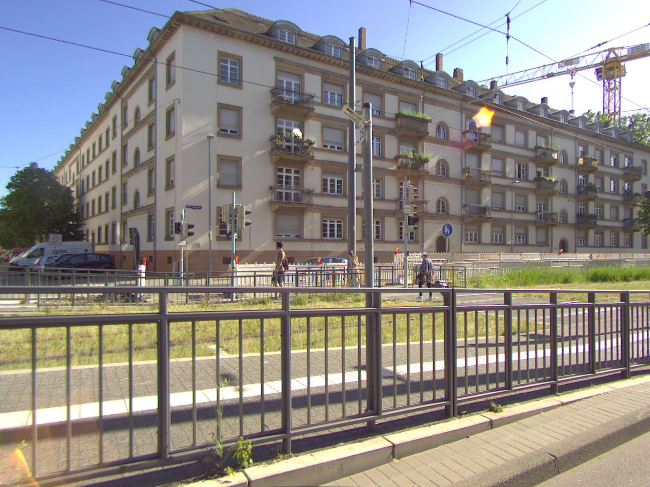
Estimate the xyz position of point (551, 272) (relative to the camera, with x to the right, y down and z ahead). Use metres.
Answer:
(12.03, 1.49, 21.48)

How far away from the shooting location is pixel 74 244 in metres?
33.7

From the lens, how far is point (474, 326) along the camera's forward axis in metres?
7.65

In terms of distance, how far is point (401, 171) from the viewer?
3244cm

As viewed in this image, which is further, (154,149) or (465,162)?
(465,162)

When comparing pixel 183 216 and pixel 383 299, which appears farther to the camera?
pixel 183 216

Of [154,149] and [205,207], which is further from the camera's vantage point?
[154,149]

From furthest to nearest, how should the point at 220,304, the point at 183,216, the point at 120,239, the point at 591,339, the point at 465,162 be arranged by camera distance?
the point at 465,162 > the point at 120,239 > the point at 183,216 > the point at 220,304 > the point at 591,339

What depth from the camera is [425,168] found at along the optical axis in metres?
34.2

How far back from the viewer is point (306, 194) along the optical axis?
2823 centimetres

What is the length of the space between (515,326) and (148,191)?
2650 cm

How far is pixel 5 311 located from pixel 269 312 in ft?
18.7

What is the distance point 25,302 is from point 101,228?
34867 millimetres

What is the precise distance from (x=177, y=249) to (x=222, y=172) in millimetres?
5480

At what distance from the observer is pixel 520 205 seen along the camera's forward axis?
4176 cm

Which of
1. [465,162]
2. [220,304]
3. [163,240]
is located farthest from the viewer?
[465,162]

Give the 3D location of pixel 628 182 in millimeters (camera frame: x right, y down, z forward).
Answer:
(39550, -7697, 53129)

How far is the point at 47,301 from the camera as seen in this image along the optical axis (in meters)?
10.4

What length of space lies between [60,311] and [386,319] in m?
7.36

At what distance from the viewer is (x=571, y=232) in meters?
46.0

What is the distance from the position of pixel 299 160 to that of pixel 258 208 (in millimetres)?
4536

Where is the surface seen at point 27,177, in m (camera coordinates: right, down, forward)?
(-35.05, -7.43, 46.33)

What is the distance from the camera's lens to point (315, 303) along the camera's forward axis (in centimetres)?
1129
